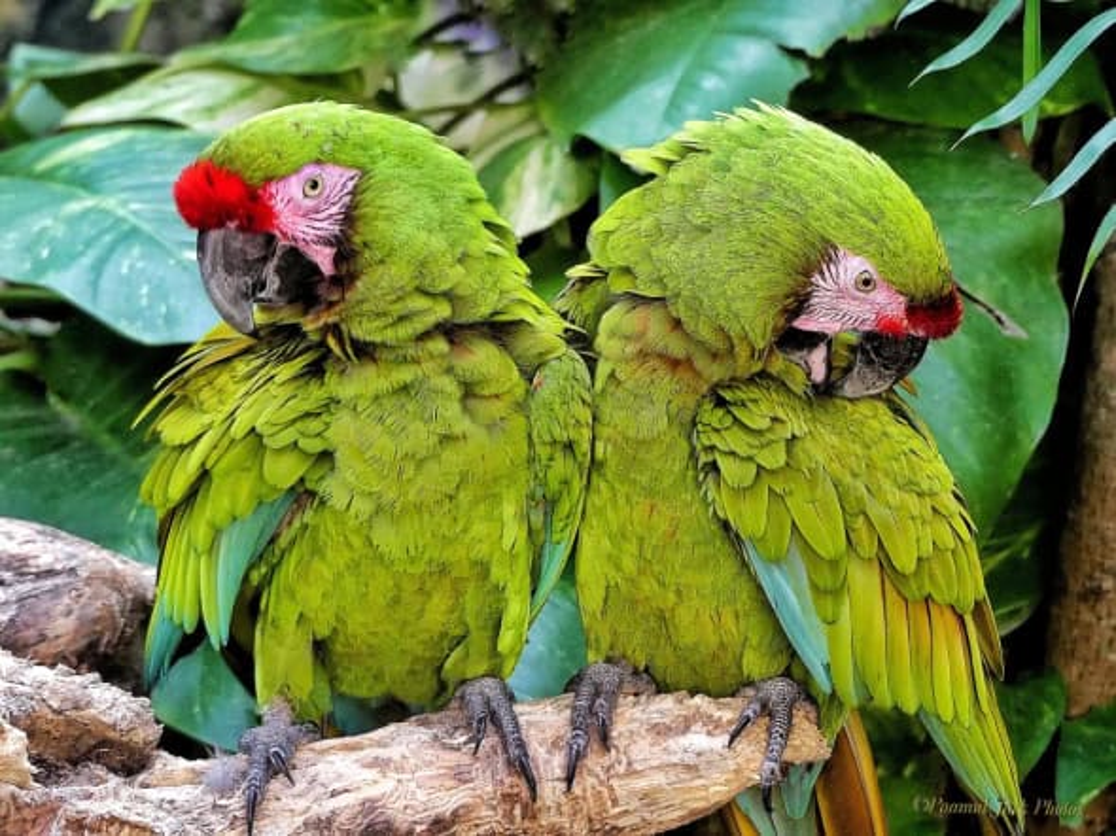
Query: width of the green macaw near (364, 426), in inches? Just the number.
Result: 8.1
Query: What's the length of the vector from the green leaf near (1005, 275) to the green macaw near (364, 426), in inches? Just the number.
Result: 18.4
